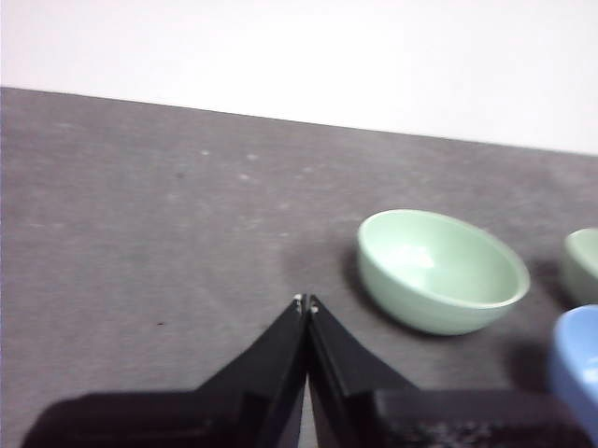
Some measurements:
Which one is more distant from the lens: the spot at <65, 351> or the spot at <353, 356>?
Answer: The spot at <65, 351>, it's more distant.
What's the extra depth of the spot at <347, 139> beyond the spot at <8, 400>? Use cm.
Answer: By about 52.3 centimeters.
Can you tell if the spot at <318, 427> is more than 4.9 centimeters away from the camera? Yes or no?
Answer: Yes.
